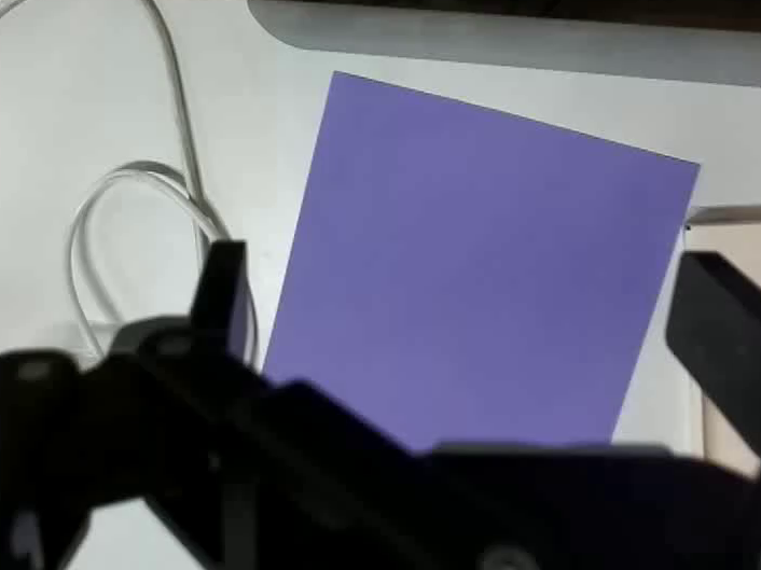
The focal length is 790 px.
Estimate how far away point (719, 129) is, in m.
0.52
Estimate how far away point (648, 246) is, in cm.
54.1
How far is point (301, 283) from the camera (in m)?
0.61
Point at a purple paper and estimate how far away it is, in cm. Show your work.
Pixel: (490, 223)
Opposite edges: (296, 239), (646, 329)
Apparent span = sqrt((646 - 296)**2 + (329 - 239)**2) = 361 px
Real span ~ 25.8 cm
Distance from the camera = focal length * real span / apparent span = 790 * 25.8 / 361 = 56.5 cm
